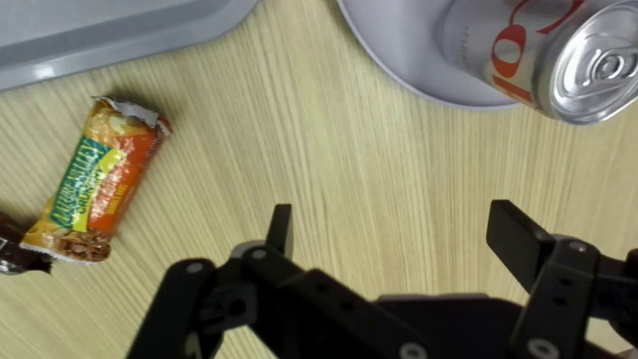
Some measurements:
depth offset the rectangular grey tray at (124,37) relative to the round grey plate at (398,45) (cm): -4.0
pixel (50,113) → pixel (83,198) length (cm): 5.5
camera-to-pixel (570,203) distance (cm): 35.3
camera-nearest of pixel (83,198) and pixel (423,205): pixel (83,198)
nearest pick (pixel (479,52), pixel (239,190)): pixel (479,52)
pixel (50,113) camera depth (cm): 22.3
